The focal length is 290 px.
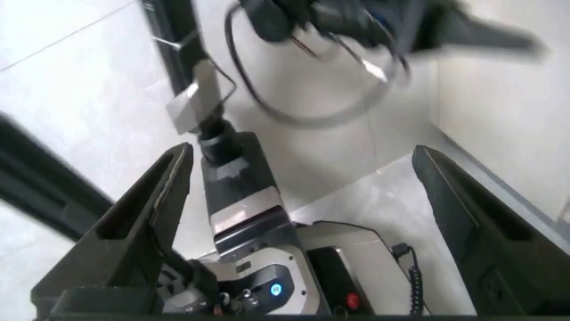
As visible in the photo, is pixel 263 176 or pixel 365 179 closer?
pixel 263 176

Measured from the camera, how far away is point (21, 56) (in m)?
0.551

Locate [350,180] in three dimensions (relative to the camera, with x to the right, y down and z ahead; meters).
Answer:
(0.233, 0.073, 1.039)

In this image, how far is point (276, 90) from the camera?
0.750m

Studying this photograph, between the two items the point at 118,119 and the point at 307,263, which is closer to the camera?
the point at 307,263

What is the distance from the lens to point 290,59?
2.310 feet

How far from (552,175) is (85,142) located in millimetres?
1013

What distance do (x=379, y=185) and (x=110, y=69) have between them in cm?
86.3

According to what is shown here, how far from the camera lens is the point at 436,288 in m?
0.763

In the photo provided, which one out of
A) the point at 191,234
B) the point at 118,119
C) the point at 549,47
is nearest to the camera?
the point at 549,47

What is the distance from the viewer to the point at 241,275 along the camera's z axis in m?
0.493

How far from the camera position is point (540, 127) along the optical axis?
548mm

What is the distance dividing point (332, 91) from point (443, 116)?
34.7cm

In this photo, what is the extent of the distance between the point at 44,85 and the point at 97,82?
0.324ft

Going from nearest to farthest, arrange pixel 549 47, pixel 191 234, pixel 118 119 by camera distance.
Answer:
pixel 549 47 < pixel 118 119 < pixel 191 234

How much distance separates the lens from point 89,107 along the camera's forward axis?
2.089 feet

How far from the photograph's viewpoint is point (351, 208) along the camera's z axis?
1011 mm

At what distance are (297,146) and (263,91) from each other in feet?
0.701

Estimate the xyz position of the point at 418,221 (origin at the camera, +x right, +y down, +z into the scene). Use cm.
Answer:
(41.3, 19.1, 89.9)

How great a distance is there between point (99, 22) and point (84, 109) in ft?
0.637

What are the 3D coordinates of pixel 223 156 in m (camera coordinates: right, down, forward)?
(-0.133, -0.008, 0.632)

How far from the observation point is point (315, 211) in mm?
1042

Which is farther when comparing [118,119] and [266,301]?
[118,119]
